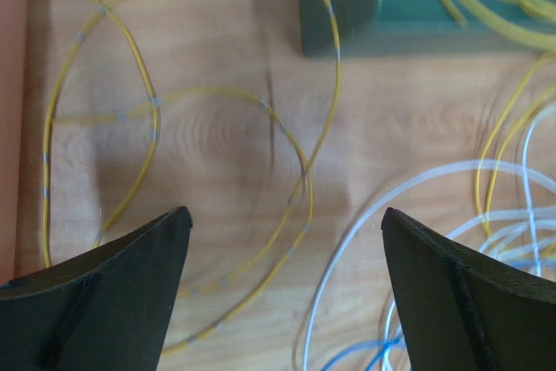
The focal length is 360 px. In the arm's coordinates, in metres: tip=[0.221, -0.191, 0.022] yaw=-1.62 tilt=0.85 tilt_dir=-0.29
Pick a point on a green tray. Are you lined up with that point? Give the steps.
Green tray: at (386, 24)
Going straight down, the gripper lands at: (275, 213)
Gap right in the picture ≈ 0.018 m
Gap up in the picture ≈ 0.066 m
Picture right, in the arm's axes = (cos(yaw), sin(yaw)) = (cos(-1.62), sin(-1.62)) = (-0.049, -0.999)
Picture up, in the arm's axes = (-sin(yaw), cos(yaw)) = (0.999, -0.049)
Move = gap right × picture right + gap up × picture up = 0.018 × (-0.049, -0.999) + 0.066 × (0.999, -0.049) = (0.065, -0.021) m
Goal = tip + move = (0.221, -0.191) + (0.065, -0.021) = (0.286, -0.212) m
Distance to move = √(0.065² + (-0.021)²) = 0.068 m
Lined up (within 0.02 m)? 0.068 ≥ 0.02, so no
